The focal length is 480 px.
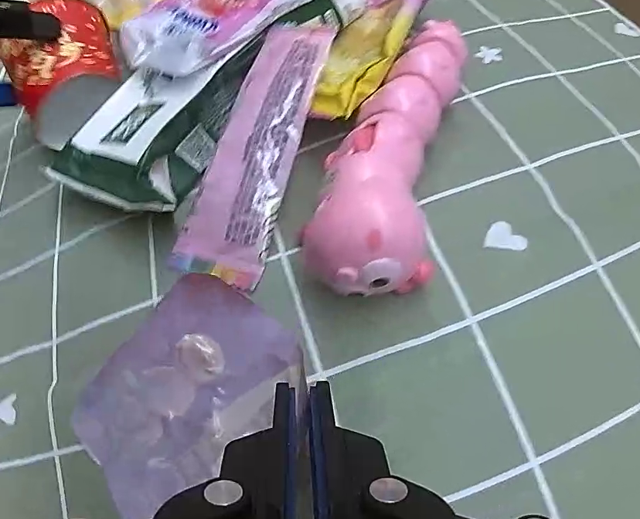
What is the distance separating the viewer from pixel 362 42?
0.191 metres

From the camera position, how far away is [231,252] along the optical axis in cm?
16.8

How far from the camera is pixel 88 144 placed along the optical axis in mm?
186

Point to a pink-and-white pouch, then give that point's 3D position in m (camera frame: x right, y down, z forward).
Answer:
(219, 8), at (-0.046, -0.120, 0.202)

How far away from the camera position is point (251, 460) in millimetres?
88

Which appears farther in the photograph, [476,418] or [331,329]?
[331,329]

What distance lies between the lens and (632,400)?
11.8 cm

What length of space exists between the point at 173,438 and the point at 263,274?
0.213 ft

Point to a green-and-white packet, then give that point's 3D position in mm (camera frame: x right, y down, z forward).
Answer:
[134, 131], at (-75, -52, 178)

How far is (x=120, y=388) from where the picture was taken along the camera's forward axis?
0.469ft

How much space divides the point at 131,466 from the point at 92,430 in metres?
0.022

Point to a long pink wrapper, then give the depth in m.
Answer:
(257, 146), 0.171 m

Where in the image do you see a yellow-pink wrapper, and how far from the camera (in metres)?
(374, 46), 0.187 metres

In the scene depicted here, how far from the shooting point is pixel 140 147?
17.1cm

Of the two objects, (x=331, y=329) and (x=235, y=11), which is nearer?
(x=331, y=329)

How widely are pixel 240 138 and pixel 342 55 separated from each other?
58 millimetres

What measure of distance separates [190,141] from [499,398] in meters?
0.144

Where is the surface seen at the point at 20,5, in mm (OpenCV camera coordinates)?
(-141, -125, 172)

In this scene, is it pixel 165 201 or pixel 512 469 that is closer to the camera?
pixel 512 469

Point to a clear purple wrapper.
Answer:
(178, 385)

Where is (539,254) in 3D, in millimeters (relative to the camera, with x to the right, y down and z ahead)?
(75, -2, 151)

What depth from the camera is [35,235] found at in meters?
0.205

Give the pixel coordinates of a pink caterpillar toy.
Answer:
[391,164]
